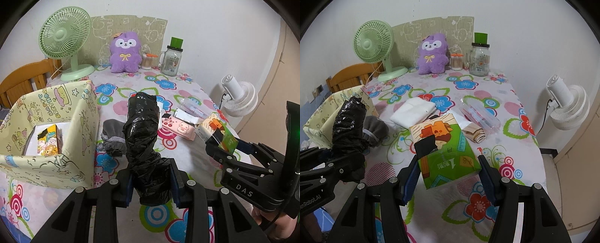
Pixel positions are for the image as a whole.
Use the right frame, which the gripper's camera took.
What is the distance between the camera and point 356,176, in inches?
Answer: 3.8 inches
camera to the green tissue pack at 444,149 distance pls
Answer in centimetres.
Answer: 10.2 centimetres
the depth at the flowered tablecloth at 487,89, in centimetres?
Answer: 34.0 centimetres
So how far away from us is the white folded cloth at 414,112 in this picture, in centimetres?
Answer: 22.8 centimetres
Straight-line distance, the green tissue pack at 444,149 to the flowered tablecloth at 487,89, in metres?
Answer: 0.304 metres
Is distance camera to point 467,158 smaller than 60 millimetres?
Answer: no
